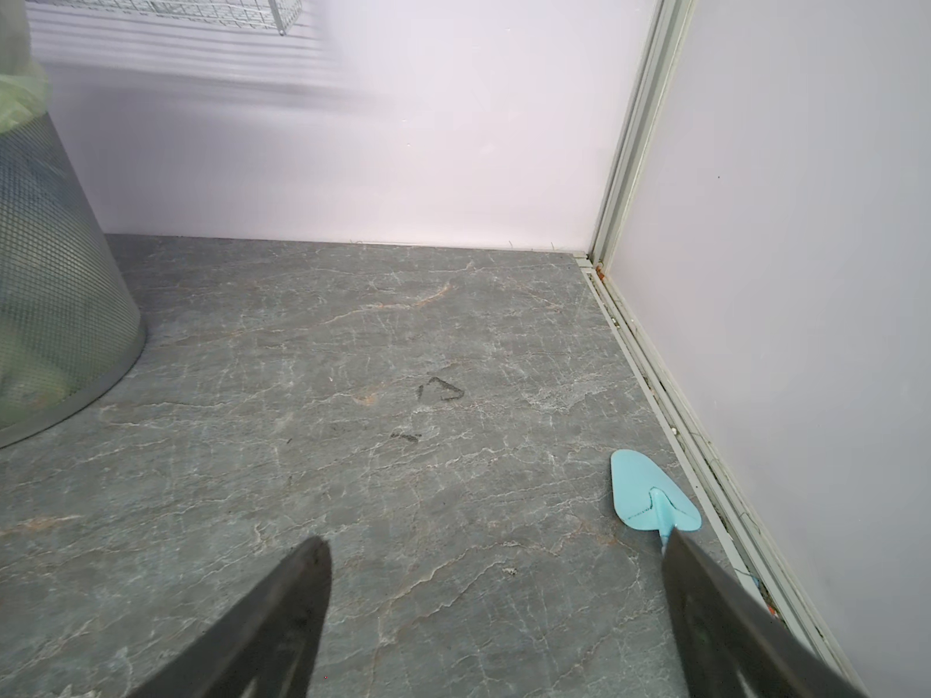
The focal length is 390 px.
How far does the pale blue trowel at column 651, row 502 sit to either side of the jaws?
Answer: Probably 130 millimeters right.
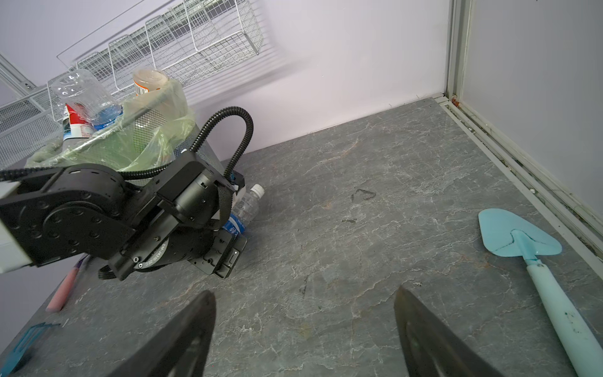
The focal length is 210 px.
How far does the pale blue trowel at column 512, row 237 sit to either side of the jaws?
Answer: Probably 263 millimeters right.
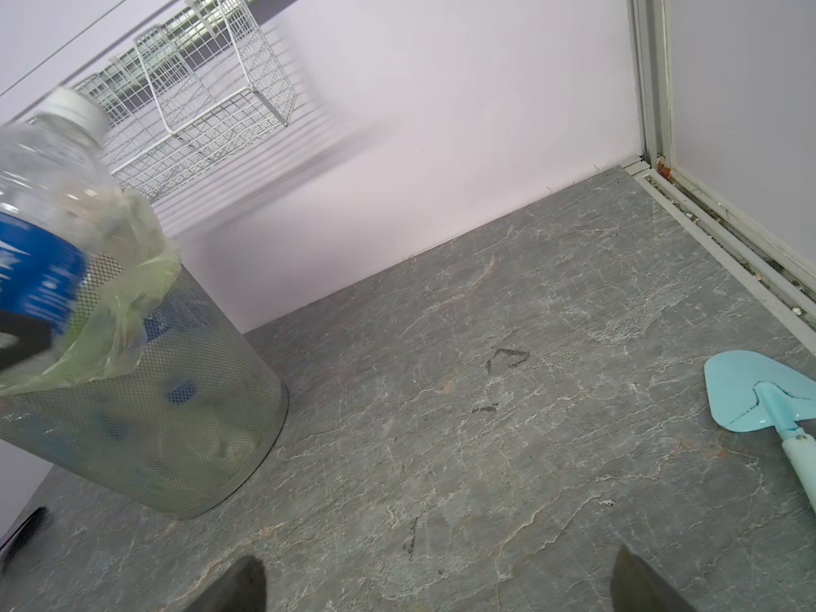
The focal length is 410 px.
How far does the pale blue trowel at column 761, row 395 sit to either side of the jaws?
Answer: Probably 231 millimeters right.
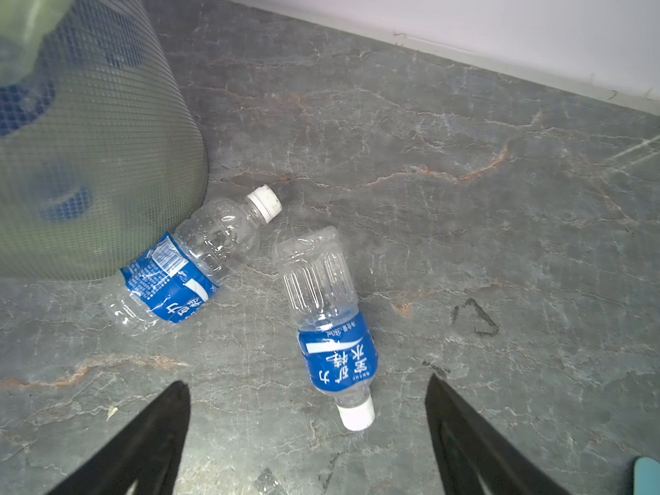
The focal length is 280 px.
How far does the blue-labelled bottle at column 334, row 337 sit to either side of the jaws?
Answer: Probably 23 millimeters right.
